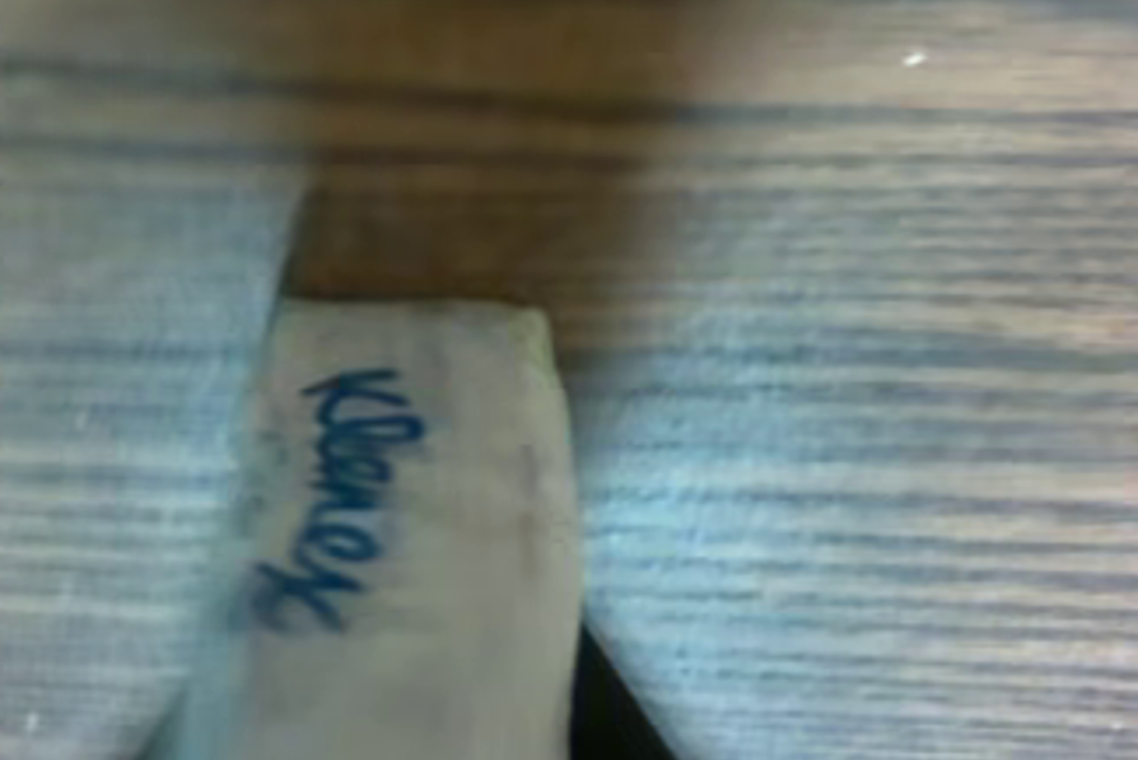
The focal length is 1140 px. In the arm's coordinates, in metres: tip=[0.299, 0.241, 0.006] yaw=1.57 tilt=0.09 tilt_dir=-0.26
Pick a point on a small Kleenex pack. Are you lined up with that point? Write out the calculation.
Small Kleenex pack: at (400, 551)
Spot straight below the gripper: (444, 536)
Gap right in the picture ≈ -0.002 m
Gap up in the picture ≈ 0.025 m
Picture right, in the arm's axes = (cos(yaw), sin(yaw)) = (cos(1.57), sin(1.57)) = (0.001, 1.000)
Picture up, in the arm's axes = (-sin(yaw), cos(yaw)) = (-1.000, 0.001)
Move = gap right × picture right + gap up × picture up = -0.002 × (0.001, 1.000) + 0.025 × (-1.000, 0.001) = (-0.025, -0.002) m
Target = tip + move = (0.299, 0.241) + (-0.025, -0.002) = (0.274, 0.239) m
Length of the move = √((-0.025)² + (-0.002)²) = 0.025 m
Lined up (within 0.02 m)? 0.025 ≥ 0.02, so no
